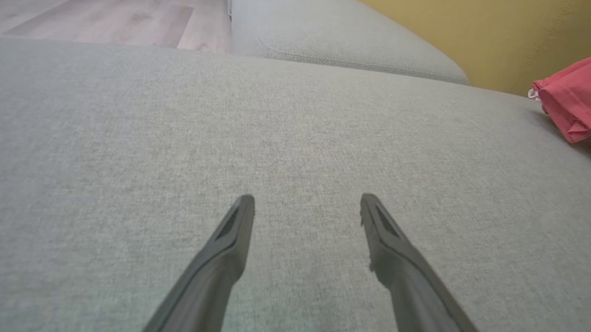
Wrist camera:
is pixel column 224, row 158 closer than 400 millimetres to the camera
yes
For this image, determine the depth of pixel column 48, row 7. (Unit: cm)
150.0 centimetres
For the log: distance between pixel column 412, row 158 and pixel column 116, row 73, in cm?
26.4 centimetres
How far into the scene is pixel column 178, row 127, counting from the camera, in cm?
19.0 centimetres
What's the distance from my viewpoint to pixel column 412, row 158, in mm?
208 millimetres
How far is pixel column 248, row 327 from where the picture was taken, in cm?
10.6 centimetres
